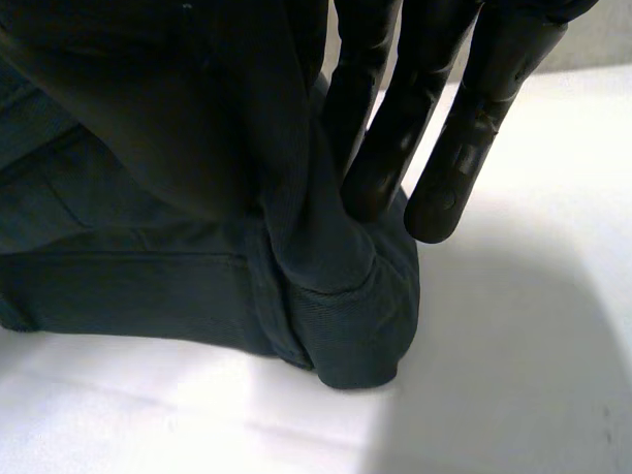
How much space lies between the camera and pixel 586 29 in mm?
478

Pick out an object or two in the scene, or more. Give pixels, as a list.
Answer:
- shorts (187,286)

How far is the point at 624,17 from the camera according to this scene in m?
0.46

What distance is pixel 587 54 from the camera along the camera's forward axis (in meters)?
0.49

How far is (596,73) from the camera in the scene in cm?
47.9

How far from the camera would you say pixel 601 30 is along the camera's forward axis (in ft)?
1.56
